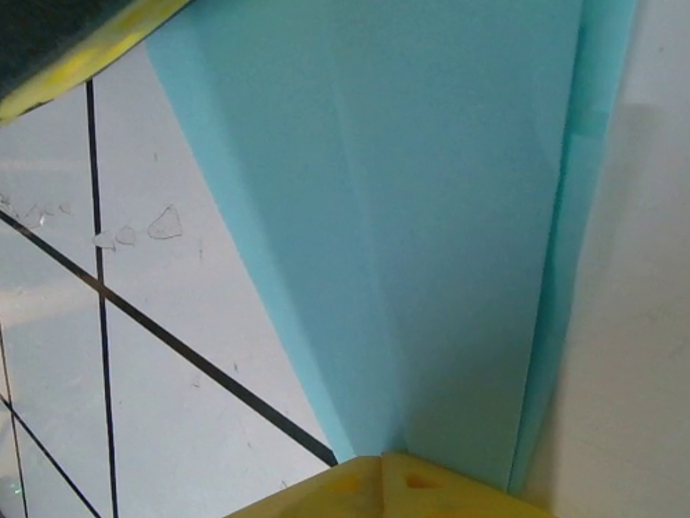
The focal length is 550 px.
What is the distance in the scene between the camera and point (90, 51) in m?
0.068

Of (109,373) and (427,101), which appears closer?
(427,101)

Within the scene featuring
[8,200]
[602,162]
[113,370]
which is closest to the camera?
[602,162]

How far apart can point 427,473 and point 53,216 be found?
0.147 metres

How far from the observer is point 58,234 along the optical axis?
0.173 metres

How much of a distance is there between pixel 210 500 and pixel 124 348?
0.162ft

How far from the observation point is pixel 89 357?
6.98 inches

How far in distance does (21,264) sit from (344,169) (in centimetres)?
16.6

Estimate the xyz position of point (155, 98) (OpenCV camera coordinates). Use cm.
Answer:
(-4.1, -3.5, 12.1)

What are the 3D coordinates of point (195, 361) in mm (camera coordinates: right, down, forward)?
(-36, 25, 131)

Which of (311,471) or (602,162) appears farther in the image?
(311,471)

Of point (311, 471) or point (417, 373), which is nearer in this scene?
point (417, 373)

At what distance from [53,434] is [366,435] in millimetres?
178

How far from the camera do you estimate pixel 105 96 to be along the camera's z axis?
13.6cm

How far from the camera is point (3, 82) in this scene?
55mm

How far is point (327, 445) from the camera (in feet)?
0.341

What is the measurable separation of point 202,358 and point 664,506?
9.9 centimetres

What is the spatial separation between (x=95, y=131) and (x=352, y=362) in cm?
9.5

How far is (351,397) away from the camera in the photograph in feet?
0.317

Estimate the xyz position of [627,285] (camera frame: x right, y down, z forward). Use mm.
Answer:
(33, 3, 61)

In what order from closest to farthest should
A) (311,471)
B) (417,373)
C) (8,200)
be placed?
(417,373), (311,471), (8,200)

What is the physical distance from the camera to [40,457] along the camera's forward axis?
23.9 cm

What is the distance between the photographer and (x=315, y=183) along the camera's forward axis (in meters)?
0.093
